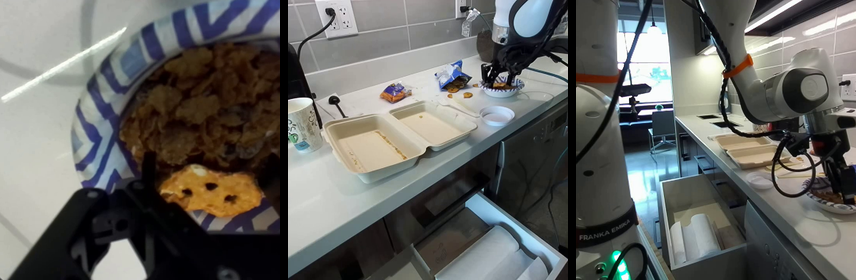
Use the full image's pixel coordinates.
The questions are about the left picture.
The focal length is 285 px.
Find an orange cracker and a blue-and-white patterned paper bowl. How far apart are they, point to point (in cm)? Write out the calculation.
Orange cracker: at (215, 194), depth ≈ 15.6 cm
Blue-and-white patterned paper bowl: at (91, 124), depth ≈ 12.7 cm
Gap in the image plane ≈ 7.1 cm
Depth gap = 15.6 - 12.7 = 2.9 cm
Straight-line distance = sqrt(gap in the image plane^2 + depth gap^2) = sqrt(7.1^2 + 2.9^2) = 7.7 cm
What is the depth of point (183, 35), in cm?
9.9
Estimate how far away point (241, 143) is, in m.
0.140
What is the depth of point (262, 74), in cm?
12.3
